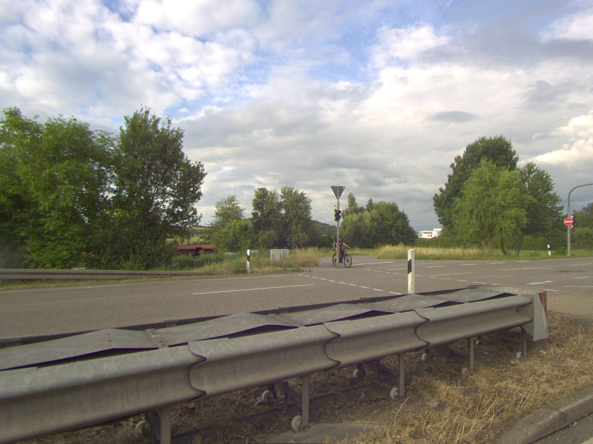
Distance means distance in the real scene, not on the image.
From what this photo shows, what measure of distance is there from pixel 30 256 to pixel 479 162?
3441 centimetres

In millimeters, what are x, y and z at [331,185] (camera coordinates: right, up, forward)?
(1922, 1931, 20299)

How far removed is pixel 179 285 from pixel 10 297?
163 inches

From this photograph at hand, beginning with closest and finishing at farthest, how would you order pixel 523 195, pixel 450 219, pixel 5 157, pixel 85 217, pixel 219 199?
pixel 5 157 < pixel 85 217 < pixel 523 195 < pixel 450 219 < pixel 219 199

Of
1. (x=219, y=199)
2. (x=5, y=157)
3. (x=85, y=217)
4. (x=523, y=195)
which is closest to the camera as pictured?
(x=5, y=157)

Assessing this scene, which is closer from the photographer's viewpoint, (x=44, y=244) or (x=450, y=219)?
(x=44, y=244)

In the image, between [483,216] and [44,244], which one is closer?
[44,244]

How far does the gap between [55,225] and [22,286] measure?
466 cm

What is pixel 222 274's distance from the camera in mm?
14401

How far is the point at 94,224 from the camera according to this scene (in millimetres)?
15784

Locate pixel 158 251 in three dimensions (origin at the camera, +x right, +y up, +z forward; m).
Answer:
(-6.34, -1.32, 16.67)

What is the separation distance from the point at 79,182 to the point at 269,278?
8.27m

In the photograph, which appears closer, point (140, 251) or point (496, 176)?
point (140, 251)

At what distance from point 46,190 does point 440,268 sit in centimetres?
1708

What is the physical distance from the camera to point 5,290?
400 inches

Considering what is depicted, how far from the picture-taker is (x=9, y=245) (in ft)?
46.7

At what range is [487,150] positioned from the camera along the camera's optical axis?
1522 inches

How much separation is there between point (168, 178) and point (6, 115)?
240 inches

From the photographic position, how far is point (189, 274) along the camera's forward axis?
13.9 m

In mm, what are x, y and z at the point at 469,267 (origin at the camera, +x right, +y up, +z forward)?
(7933, -2038, 16940)

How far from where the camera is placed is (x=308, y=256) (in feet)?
69.3

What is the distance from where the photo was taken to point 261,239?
40795 millimetres

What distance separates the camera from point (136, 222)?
16.5 m
